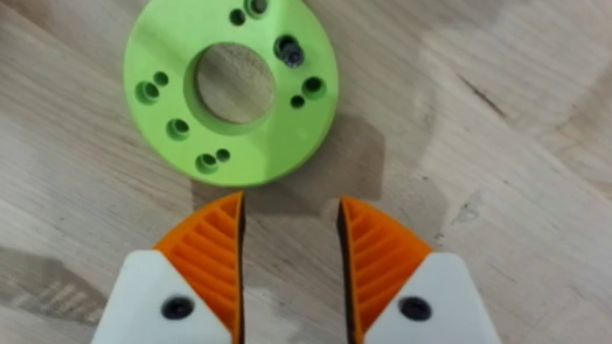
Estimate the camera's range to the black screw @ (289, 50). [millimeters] 166 mm
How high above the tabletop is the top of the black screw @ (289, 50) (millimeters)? 22 mm
